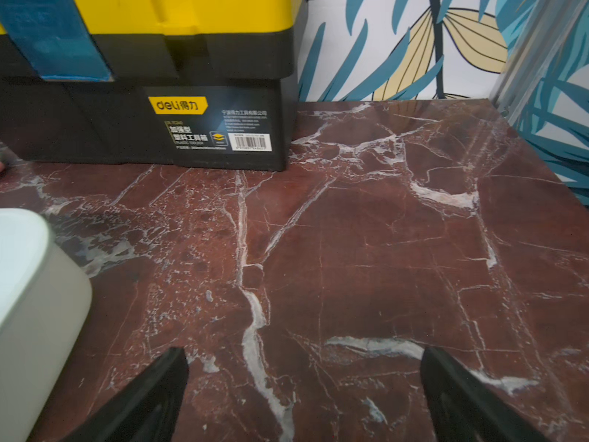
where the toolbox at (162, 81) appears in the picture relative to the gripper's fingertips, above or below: above
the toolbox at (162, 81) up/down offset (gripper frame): 0.090 metres up
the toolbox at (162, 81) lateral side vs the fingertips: left
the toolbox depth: 0.211 metres
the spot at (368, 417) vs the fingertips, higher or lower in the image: lower
